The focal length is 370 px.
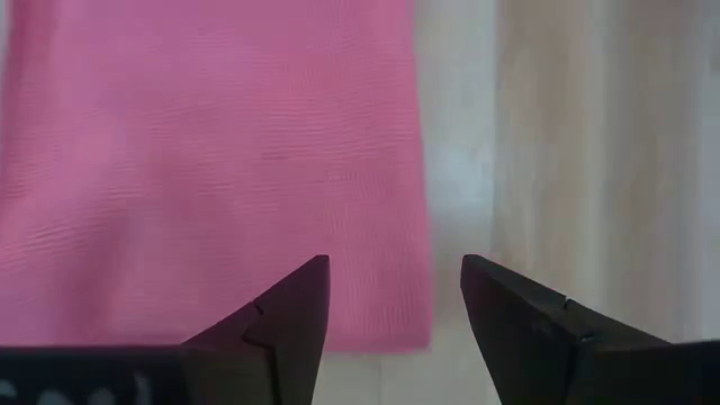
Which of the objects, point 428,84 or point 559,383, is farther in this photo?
point 428,84

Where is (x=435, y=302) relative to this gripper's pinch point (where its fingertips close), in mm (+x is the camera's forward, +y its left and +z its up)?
(34, -19, -20)

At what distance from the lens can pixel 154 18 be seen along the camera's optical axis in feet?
0.462

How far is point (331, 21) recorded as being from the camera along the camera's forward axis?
14.2cm

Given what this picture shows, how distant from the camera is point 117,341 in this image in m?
0.135

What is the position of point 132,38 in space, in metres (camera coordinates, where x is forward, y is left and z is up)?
(0.140, 0.089, 0.064)

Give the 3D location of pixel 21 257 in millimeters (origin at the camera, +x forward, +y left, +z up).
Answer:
(132, 124, -19)

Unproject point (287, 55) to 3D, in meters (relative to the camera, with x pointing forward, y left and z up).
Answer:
(0.141, 0.029, 0.058)

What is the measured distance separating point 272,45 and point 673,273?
183mm

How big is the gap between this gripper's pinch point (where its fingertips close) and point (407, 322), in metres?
0.041

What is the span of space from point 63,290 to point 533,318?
0.158 m

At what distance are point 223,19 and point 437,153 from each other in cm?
9.9

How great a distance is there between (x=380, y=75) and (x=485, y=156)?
5.2 centimetres

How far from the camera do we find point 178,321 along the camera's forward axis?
0.448 feet

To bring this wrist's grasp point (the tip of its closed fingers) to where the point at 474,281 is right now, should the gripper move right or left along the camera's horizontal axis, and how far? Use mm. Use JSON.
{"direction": "right", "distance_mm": 19}

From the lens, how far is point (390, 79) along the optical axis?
0.466 ft

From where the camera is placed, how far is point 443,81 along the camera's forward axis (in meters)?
0.145

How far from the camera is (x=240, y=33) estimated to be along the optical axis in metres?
0.141

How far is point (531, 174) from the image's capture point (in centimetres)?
14.5

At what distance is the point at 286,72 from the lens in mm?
141

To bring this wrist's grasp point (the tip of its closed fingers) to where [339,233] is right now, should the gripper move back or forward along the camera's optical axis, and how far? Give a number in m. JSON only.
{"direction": "forward", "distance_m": 0.031}

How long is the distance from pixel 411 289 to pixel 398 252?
0.049ft

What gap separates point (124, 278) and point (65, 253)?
0.022 meters

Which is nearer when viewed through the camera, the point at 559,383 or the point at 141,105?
the point at 559,383

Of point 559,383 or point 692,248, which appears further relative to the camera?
point 692,248
